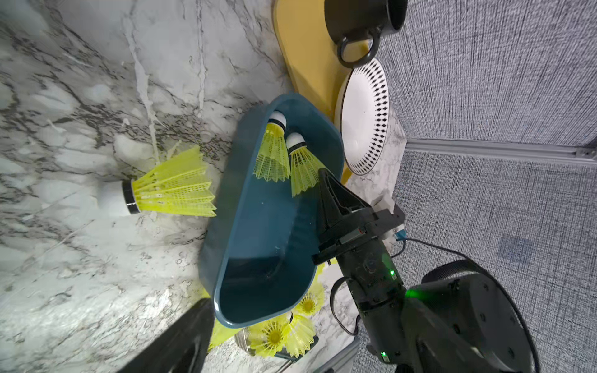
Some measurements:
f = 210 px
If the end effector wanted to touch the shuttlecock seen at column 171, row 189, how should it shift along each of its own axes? Left 10.6 cm, up 1.3 cm, forward 8.7 cm
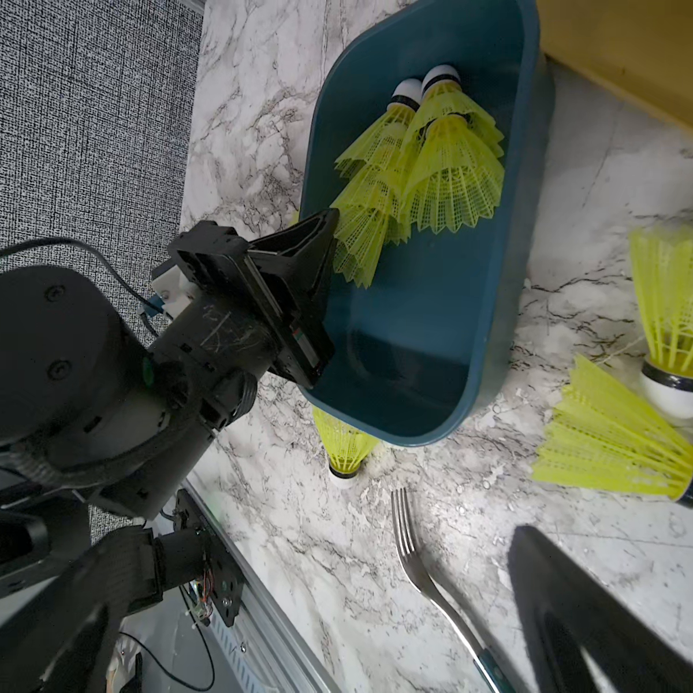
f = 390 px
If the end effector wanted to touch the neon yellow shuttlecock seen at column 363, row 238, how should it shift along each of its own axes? Right 2.9 cm, up 2.5 cm, forward 20.5 cm
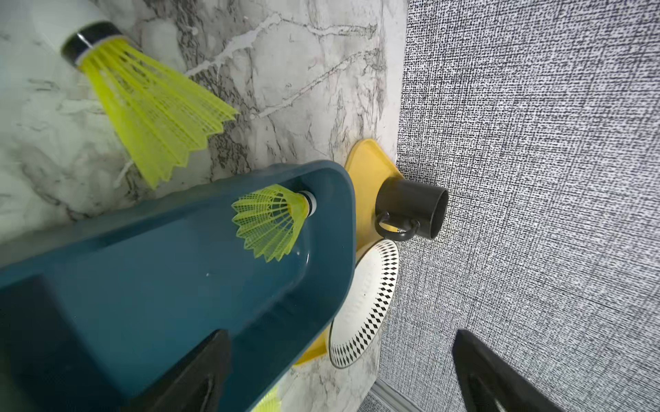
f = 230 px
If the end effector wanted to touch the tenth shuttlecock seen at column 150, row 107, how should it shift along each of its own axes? Left 9.0 cm, up 7.9 cm, forward 5.8 cm
